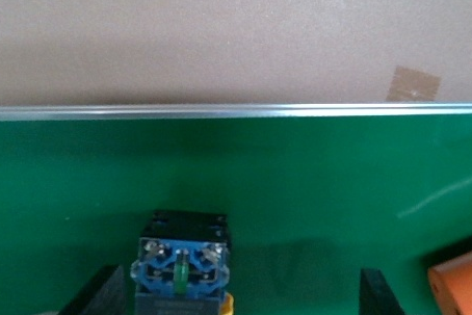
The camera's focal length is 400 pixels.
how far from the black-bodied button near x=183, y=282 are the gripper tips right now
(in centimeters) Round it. About 3 centimetres.
